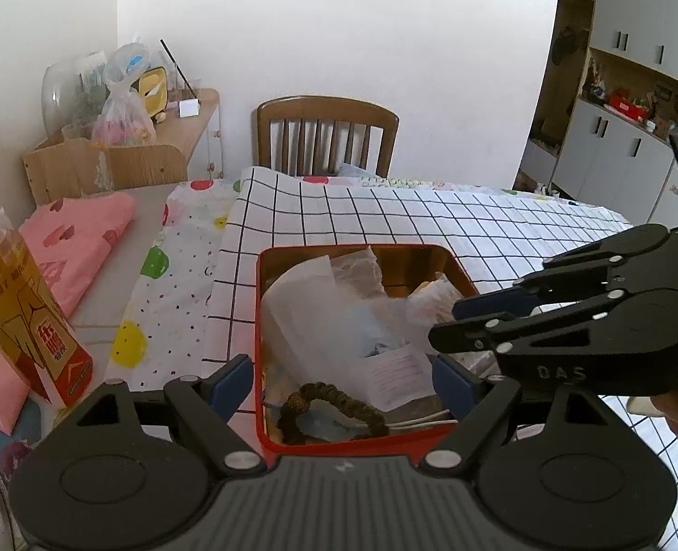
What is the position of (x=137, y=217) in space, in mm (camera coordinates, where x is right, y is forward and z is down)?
(-291, 429, -84)

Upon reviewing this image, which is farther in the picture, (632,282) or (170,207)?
(170,207)

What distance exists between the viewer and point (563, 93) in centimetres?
224.3

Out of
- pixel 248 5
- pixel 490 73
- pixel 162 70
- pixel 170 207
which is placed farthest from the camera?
pixel 490 73

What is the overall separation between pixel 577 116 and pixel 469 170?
1674mm

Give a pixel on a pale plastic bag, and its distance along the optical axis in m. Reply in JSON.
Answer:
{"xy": [309, 311], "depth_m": 0.242}

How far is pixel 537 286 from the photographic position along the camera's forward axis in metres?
0.172

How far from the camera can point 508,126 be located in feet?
4.081

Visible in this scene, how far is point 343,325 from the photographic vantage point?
0.803 feet

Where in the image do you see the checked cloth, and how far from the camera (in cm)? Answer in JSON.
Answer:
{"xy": [392, 220], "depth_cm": 47.4}

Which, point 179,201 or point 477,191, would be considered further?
point 477,191

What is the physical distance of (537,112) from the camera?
2.593 m

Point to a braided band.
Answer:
(332, 407)

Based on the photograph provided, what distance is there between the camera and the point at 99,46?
62.9 centimetres

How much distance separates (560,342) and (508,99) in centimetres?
143.9

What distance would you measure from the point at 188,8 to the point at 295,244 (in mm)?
964

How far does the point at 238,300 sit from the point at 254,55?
95.6 centimetres

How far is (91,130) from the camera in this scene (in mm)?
463

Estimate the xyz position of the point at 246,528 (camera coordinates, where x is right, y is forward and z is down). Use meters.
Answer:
(-0.014, 0.041, 0.039)

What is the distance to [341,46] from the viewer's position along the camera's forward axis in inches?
37.42

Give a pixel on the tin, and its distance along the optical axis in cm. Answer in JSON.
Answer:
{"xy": [343, 447], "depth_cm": 17.2}
